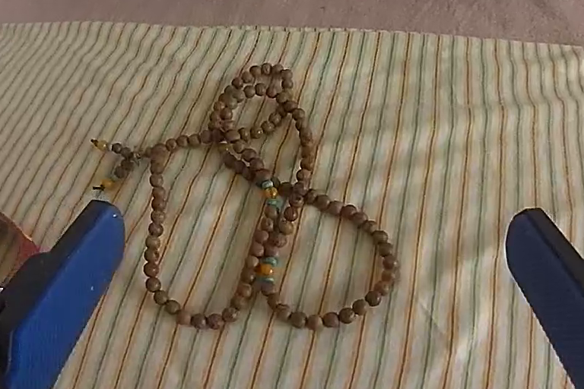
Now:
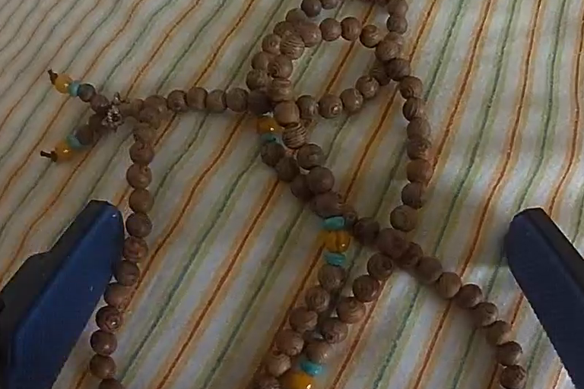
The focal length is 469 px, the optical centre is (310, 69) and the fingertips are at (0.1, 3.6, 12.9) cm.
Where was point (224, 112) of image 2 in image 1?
[199, 145]
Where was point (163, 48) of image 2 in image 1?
[157, 118]
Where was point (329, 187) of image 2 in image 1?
[262, 167]
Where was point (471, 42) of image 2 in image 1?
[333, 85]
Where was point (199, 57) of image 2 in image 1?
[179, 119]
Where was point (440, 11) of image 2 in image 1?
[312, 72]
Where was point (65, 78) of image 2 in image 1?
[102, 142]
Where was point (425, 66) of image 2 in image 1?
[306, 102]
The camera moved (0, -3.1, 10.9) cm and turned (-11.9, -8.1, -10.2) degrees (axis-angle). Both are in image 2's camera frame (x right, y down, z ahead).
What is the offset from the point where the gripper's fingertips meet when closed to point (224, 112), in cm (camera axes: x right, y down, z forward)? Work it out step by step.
Same point in image 1: (199, 145)
Lens distortion: small
With the camera's turn undone = (199, 145) rotated by (11.9, 8.1, 10.2) degrees = (265, 32)
Shift in y = 32 − 112 = -80 px
Pixels from centre = 32 − 69 = -37 px
Depth = (focal length × move down − pixels from centre × move ahead) ÷ shift = (469 × (-3.1) − (-37) × 10.9) ÷ (-80) = (-1453.9 − (-403.3)) ÷ (-80) = -1050.6 ÷ (-80) = 13.1 cm
Right of the camera = (x − centre x) × depth ÷ focal length = (224 − 310) × 13.1 ÷ 469 = -2.4 cm
Down from the camera = (y − centre y) × depth ÷ focal length = (112 − 69) × 13.1 ÷ 469 = 1.2 cm
From the fingertips = (right, down, depth) − fingertips = (-2.4, 1.2, 13.1) − (0.1, 3.6, 12.9) = (-2.5, -2.4, 0.2) cm
Would closing now pinch that exact spot? no
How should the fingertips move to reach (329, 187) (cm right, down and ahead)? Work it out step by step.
Same point in image 1: (262, 167)
Lens distortion: small
With the camera's turn undone = (262, 167) rotated by (11.9, 8.1, 10.2) degrees = (321, 64)
Shift in y = 64 − 187 = -123 px
Pixels from centre = 64 − 69 = -5 px
Depth = (focal length × move down − pixels from centre × move ahead) ÷ shift = (469 × (-3.1) − (-5) × 10.9) ÷ (-123) = (-1453.9 − (-54.5)) ÷ (-123) = -1399.4 ÷ (-123) = 11.4 cm
Right of the camera = (x − centre x) × depth ÷ focal length = (329 − 310) × 11.4 ÷ 469 = 0.5 cm
Down from the camera = (y − centre y) × depth ÷ focal length = (187 − 69) × 11.4 ÷ 469 = 2.9 cm
From the fingertips = (right, down, depth) − fingertips = (0.5, 2.9, 11.4) − (0.1, 3.6, 12.9) = (0.4, -0.7, -1.5) cm
Would closing now pinch that exact spot? maybe
